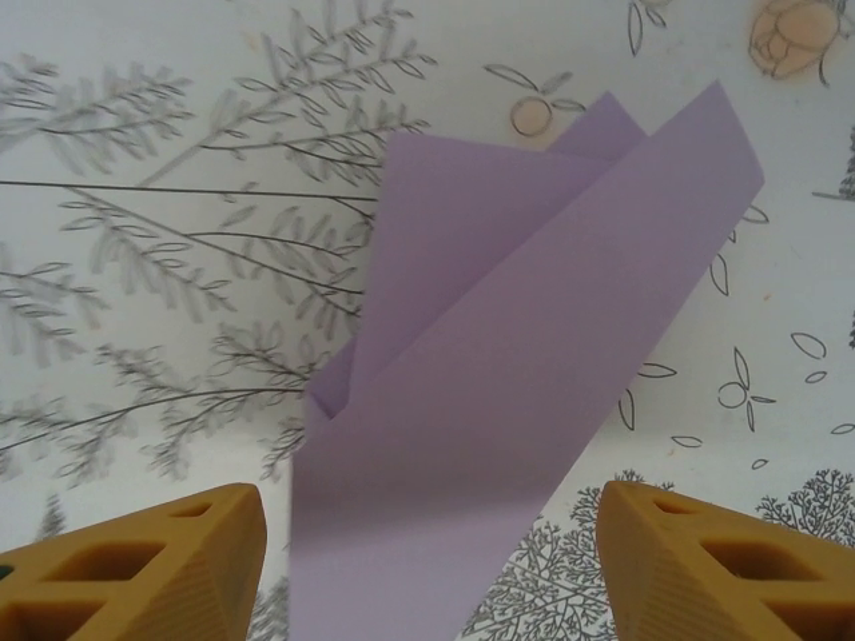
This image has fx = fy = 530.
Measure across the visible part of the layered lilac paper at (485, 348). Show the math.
Real size ~ 5.8 cm
Opposite edges: (371, 272), (599, 425)
Size in pixels = sqrt((599 - 371)**2 + (425 - 272)**2) = 275 px
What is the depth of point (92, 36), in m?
0.11
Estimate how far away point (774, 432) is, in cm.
12.6
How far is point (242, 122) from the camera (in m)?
0.11
